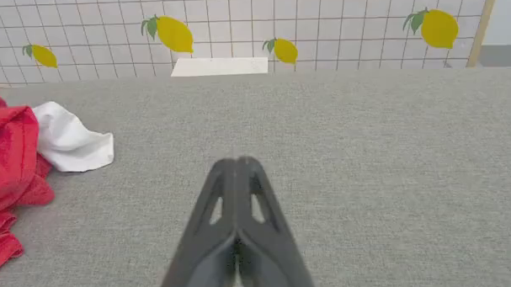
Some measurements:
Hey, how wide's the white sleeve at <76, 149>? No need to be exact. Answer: 41mm
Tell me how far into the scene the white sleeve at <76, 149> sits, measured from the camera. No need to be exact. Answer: 325mm
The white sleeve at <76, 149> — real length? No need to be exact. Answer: 59mm
